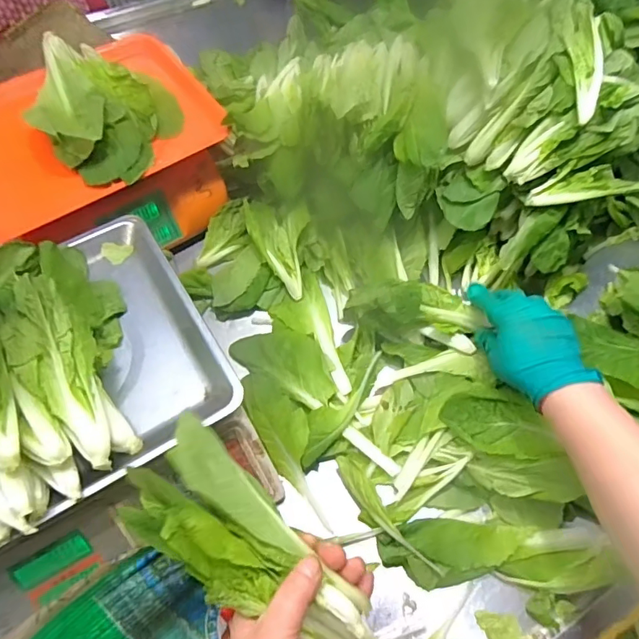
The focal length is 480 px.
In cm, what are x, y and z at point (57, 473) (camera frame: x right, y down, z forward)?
(-19.5, 11.5, 36.1)

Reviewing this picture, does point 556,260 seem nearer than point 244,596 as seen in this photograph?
No

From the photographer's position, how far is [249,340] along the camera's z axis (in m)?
0.555

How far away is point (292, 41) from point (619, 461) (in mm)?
719

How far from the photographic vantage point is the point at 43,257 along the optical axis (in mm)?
438

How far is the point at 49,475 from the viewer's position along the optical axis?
364mm

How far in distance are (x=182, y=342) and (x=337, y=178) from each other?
0.257 meters

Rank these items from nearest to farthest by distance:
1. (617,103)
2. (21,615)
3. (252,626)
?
(252,626) → (21,615) → (617,103)

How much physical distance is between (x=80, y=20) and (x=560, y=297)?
2.753 feet

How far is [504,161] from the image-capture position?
52.6 centimetres

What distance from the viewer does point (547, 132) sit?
1.656 feet

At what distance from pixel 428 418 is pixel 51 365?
0.349 meters

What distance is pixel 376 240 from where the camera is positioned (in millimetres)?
555

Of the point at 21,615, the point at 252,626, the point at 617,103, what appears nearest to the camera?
the point at 252,626

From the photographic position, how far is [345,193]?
553mm

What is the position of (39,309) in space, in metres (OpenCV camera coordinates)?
(-0.238, -0.009, 0.411)

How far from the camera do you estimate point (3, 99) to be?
22.54 inches

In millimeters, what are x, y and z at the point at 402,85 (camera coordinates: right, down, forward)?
(92, -260, 536)

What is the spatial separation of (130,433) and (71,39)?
690mm

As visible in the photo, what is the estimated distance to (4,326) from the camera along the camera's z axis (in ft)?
1.308

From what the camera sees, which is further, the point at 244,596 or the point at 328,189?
the point at 328,189

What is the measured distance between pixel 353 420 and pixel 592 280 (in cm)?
36.5

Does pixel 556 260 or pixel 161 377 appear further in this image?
pixel 556 260
